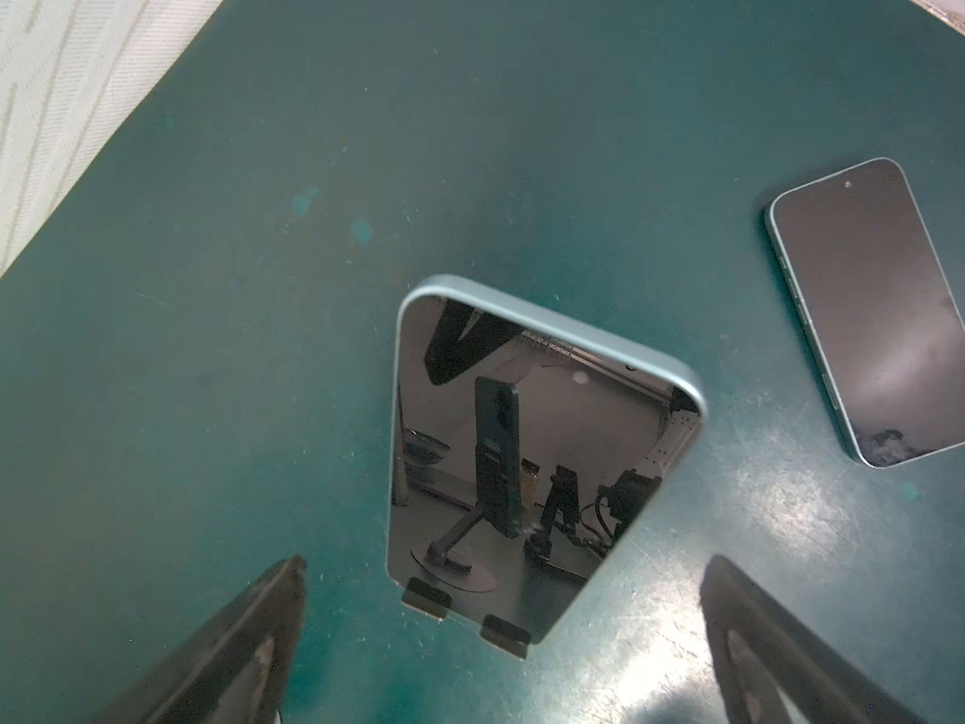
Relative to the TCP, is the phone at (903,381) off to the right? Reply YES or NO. YES.
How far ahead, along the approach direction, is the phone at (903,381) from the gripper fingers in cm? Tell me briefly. 12.7 centimetres in the pointing direction.
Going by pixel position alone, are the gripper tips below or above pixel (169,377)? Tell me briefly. In the picture, the gripper tips are below pixel (169,377).
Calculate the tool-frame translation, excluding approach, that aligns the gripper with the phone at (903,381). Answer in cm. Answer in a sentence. Move the gripper 21.5 centimetres right and 2.2 centimetres down.
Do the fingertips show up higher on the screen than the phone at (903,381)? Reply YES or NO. NO.
